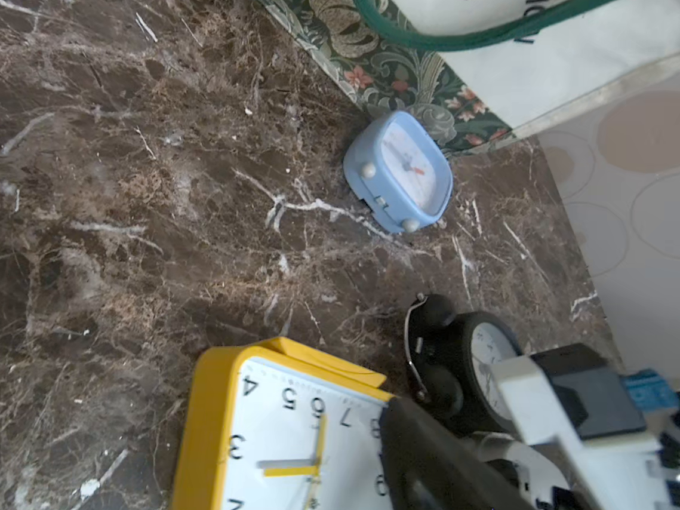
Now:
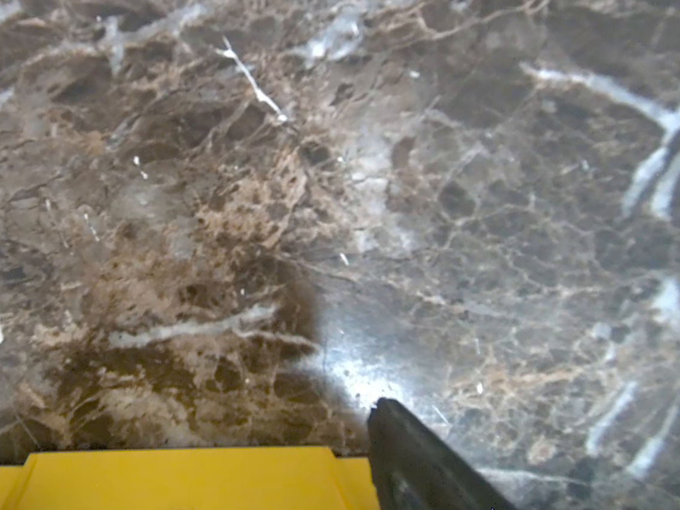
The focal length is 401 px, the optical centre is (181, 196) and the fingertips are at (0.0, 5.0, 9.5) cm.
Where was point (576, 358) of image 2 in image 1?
[256, 279]
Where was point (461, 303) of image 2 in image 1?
[215, 245]
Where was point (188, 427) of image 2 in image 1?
[99, 275]
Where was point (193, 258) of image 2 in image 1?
[114, 198]
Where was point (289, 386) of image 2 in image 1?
[147, 265]
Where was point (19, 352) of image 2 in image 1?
[24, 218]
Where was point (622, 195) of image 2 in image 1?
[265, 219]
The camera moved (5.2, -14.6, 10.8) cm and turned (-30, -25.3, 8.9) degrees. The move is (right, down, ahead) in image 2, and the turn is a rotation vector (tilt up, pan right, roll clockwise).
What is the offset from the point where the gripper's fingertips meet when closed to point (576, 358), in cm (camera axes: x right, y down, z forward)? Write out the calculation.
Same point in image 1: (256, 279)
Lens distortion: small
Corrected for the turn = (256, 279) rotated by (30, 25.3, -8.9) degrees = (481, 21)
Disparity in y = 21 − 358 = -337 px
Pixels from centre = 21 − 196 = -175 px
Depth = (focal length × move down − pixels from centre × move ahead) ÷ disparity = (401 × (-14.6) − (-175) × 10.8) ÷ (-337) = (-5854.6 − (-1890)) ÷ (-337) = -3964.6 ÷ (-337) = 11.8 cm
Right of the camera ≈ 11.7 cm
Down from the camera ≈ 4.5 cm
From the fingertips = (right, down, depth) − fingertips = (11.7, 4.5, 11.8) − (0.0, 5.0, 9.5) = (11.7, -0.5, 2.3) cm
Would the fingertips close on that exact spot? no
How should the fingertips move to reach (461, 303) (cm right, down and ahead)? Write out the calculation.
Same point in image 1: (215, 245)
Lens distortion: small
Corrected for the turn = (215, 245) rotated by (30, 25.3, -8.9) degrees = (421, -13)
Disparity in y = -13 − 303 = -316 px
Pixels from centre = -13 − 196 = -209 px
Depth = (focal length × move down − pixels from centre × move ahead) ÷ disparity = (401 × (-14.6) − (-209) × 10.8) ÷ (-316) = (-5854.6 − (-2257.2)) ÷ (-316) = -3597.4 ÷ (-316) = 11.4 cm
Right of the camera = (x − centre x) × depth ÷ focal length = (461 − 181) × 11.4 ÷ 401 = 8.0 cm
Down from the camera = (y − centre y) × depth ÷ focal length = (303 − 196) × 11.4 ÷ 401 = 3.0 cm
From the fingertips = (right, down, depth) − fingertips = (8.0, 3.0, 11.4) − (0.0, 5.0, 9.5) = (8.0, -2.0, 1.9) cm
Would the fingertips close on that exact spot? no
